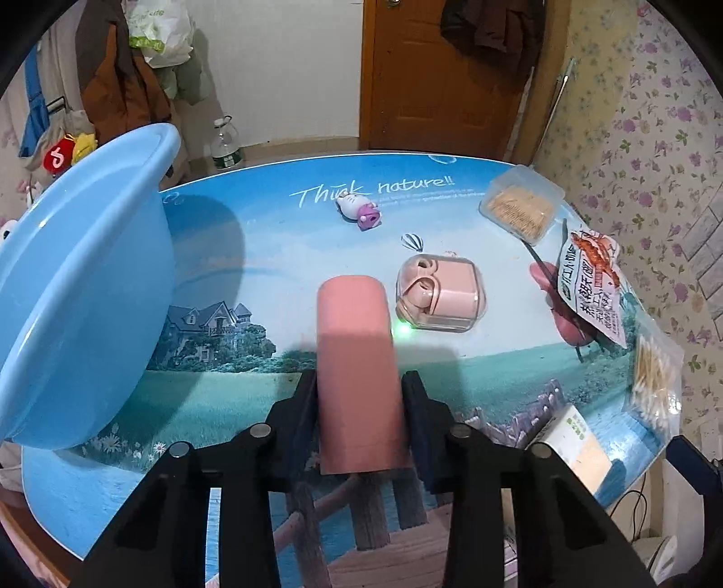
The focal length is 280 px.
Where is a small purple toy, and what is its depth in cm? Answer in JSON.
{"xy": [355, 207], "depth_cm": 18.9}
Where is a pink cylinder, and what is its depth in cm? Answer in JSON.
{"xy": [362, 431], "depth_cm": 9.3}
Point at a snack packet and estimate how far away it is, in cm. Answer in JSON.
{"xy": [588, 276], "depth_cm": 17.7}
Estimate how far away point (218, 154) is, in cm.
116.3
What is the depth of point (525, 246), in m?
0.199
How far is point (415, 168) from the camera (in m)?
0.260
